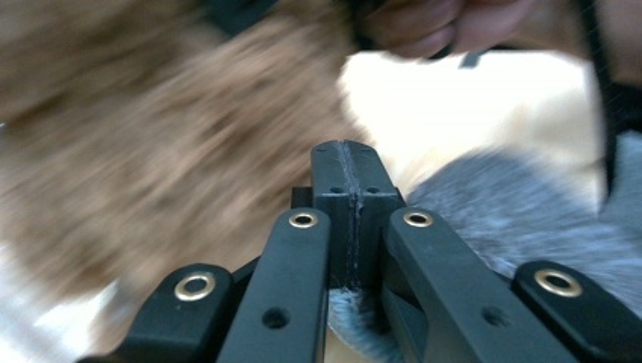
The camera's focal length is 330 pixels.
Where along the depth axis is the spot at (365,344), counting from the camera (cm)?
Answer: 8.8 centimetres
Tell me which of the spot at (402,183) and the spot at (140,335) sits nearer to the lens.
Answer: The spot at (140,335)
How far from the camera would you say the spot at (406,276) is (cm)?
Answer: 6.9 centimetres
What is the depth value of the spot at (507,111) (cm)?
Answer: 31.6 centimetres
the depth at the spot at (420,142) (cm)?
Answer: 31.1 centimetres
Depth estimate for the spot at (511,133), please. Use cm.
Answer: 29.4 centimetres
